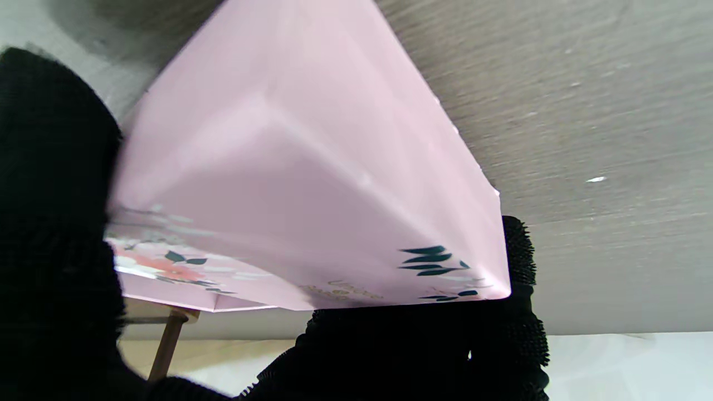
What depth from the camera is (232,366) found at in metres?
0.470

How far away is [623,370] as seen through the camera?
28.8cm

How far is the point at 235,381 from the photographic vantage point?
17.99 inches

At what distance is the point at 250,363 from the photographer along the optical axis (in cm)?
45.9

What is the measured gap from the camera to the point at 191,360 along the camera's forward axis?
1.664 feet

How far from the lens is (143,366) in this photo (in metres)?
0.527
